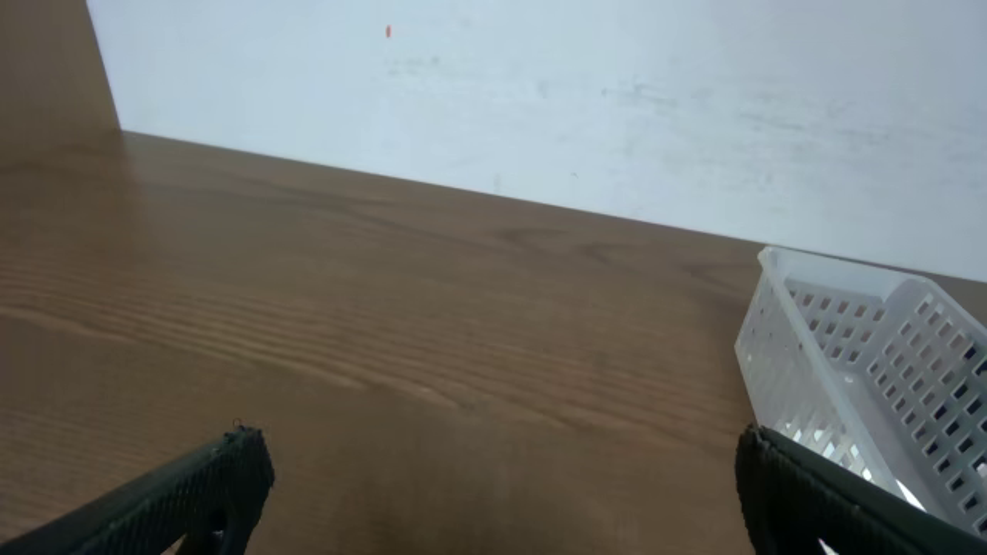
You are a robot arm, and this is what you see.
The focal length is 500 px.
> How far does the TCP still need to travel forward to reach the level of the white container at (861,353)?
Counting only the direction the gripper points, the white container is ahead of the jaw tips by 26.3 centimetres.
> Tell me the sideways offset of the white container relative to the end effector.
Relative to the jaws, the side-to-side position of the white container is 29.3 centimetres to the right.
